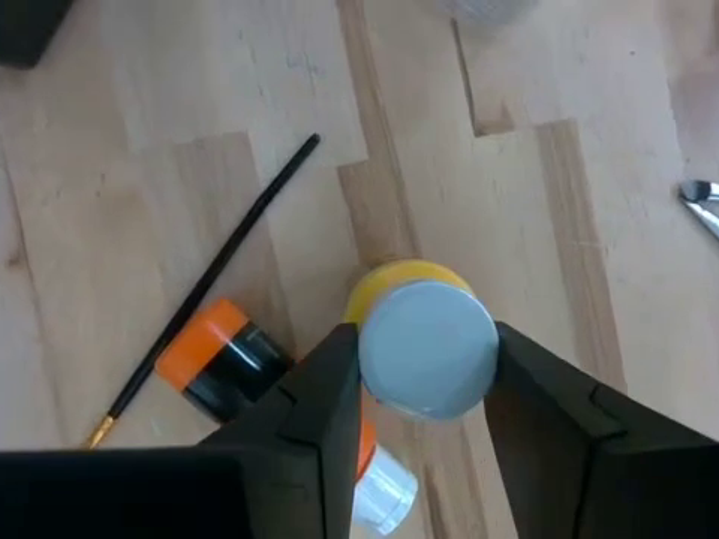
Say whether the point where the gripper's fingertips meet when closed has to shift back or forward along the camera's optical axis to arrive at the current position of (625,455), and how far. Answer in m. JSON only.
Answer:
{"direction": "back", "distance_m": 0.056}

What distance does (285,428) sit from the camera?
0.207 ft

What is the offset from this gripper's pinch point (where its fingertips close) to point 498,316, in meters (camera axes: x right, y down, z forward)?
(0.040, 0.001, 0.090)

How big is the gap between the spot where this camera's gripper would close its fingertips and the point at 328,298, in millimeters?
92

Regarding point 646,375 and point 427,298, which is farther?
point 646,375

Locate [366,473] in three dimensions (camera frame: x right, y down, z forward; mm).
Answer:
(3, 70, 168)

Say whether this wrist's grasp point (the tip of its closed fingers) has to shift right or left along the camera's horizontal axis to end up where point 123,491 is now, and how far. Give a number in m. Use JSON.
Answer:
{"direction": "left", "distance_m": 0.034}

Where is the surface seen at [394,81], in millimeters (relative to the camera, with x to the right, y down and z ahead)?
(14, -74, 192)

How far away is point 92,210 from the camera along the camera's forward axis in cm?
18.8

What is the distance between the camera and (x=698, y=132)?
19.9 centimetres

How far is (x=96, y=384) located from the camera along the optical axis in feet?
0.629

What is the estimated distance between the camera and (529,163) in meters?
0.196

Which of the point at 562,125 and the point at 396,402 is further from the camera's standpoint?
the point at 562,125

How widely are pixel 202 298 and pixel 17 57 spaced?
0.326 feet

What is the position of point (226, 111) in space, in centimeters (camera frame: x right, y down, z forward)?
(-5.0, -6.0, 18.9)

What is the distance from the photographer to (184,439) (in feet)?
0.641

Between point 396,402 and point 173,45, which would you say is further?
point 173,45

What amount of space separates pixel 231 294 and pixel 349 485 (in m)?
0.121

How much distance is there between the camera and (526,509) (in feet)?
0.259

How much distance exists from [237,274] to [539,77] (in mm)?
145

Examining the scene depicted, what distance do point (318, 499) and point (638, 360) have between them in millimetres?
189

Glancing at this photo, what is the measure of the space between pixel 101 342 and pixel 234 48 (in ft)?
0.403

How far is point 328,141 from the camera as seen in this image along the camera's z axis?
19.2cm

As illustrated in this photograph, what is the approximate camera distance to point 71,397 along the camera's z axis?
191mm

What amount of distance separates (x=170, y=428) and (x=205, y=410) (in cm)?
4.0
